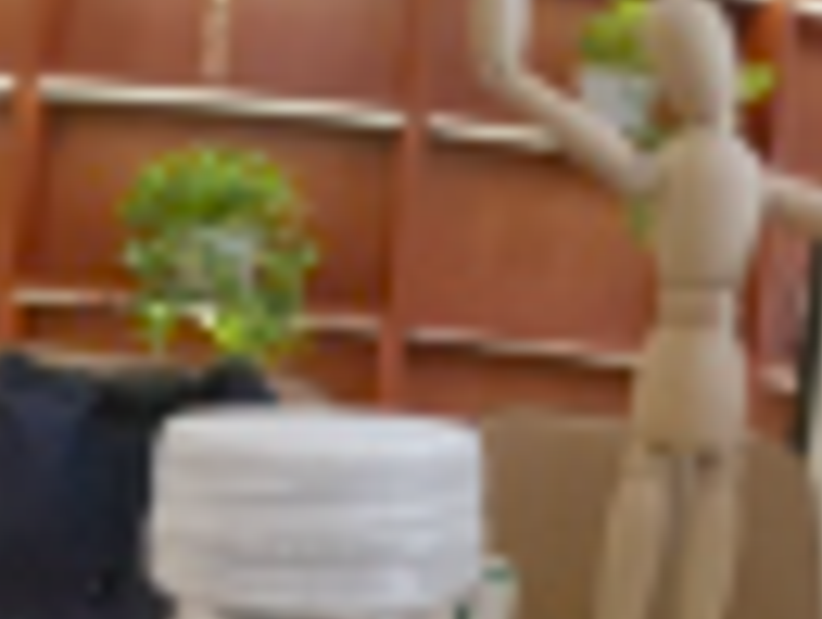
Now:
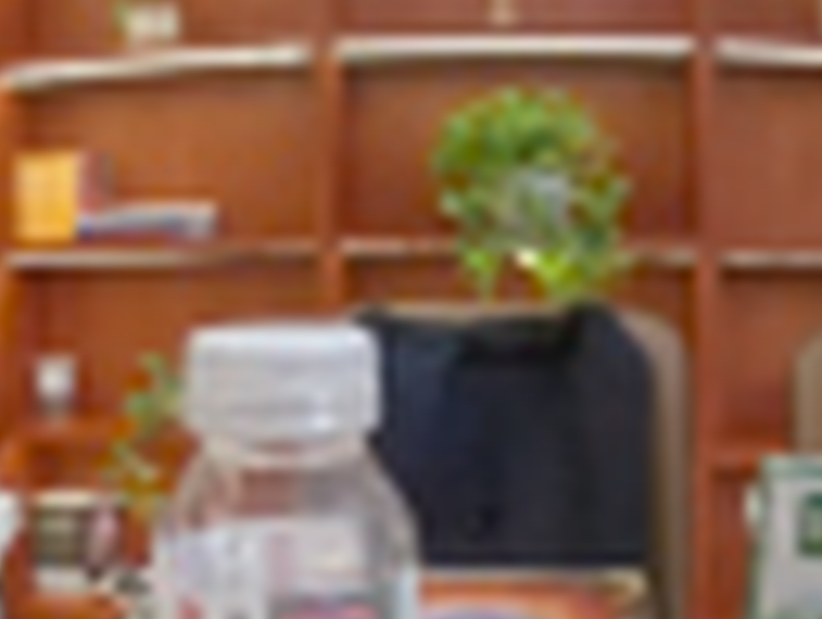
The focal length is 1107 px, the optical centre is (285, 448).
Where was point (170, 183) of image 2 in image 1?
out of view
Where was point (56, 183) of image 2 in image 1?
out of view
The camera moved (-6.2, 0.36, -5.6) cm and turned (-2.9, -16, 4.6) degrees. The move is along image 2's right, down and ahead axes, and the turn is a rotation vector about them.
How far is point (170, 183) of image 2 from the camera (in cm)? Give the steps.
Match in image 1: out of view, so can't triangulate
Estimated depth ≈ 258.2 cm
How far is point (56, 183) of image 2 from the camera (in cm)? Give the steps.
Match in image 1: out of view, so can't triangulate
Estimated depth ≈ 249.7 cm
